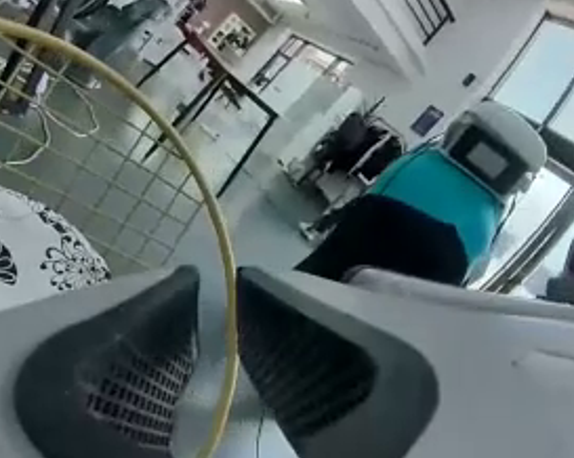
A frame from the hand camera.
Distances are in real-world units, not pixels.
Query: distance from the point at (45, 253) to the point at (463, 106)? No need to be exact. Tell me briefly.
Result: roughly 4.7 m
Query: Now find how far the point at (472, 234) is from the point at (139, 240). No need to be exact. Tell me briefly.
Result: Best guess: 1.2 m.
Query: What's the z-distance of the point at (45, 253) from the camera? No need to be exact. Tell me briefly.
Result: Close to 0.3 m.
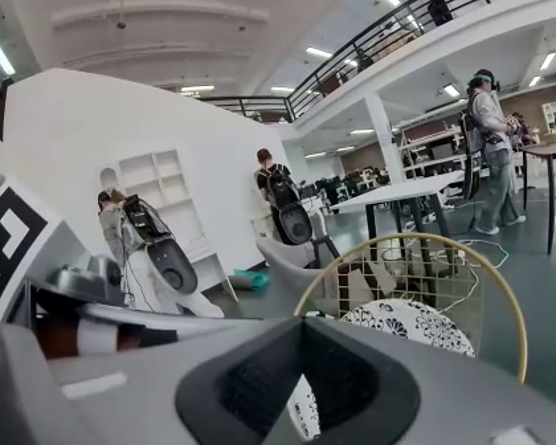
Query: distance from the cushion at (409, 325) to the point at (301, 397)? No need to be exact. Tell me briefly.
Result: roughly 0.3 m
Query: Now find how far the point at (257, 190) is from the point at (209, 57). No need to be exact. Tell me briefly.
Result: Best guess: 5.8 m.
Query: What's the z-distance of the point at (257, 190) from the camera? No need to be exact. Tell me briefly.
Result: Close to 3.0 m.
